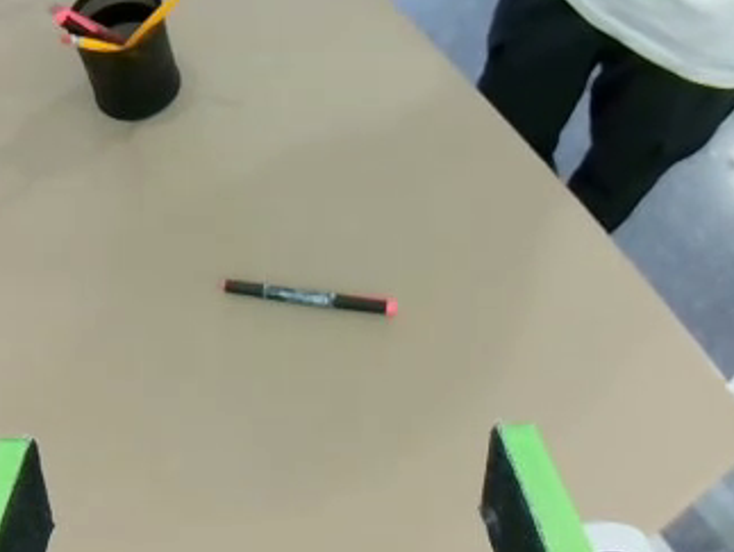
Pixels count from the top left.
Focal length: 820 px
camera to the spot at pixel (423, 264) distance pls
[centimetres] 65.5cm
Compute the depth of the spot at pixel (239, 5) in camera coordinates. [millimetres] 761mm
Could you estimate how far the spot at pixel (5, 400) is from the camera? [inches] 23.3in
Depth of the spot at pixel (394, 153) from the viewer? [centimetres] 69.7cm
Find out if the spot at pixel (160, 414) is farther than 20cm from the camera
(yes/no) yes
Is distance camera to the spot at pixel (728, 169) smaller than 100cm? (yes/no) no
